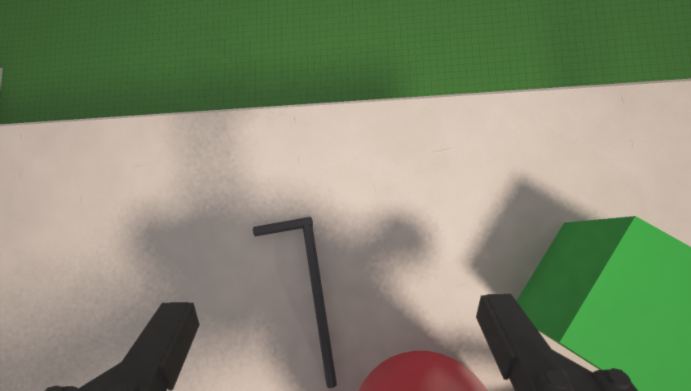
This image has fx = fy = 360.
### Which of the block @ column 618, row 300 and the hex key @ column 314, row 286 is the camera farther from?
the hex key

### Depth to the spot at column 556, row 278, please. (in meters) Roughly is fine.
roughly 0.15m

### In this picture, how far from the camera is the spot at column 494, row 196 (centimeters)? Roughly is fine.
roughly 18cm

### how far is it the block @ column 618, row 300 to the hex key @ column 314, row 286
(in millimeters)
roughly 125mm

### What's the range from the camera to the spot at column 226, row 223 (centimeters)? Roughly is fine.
roughly 20cm

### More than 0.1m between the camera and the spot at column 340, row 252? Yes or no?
yes

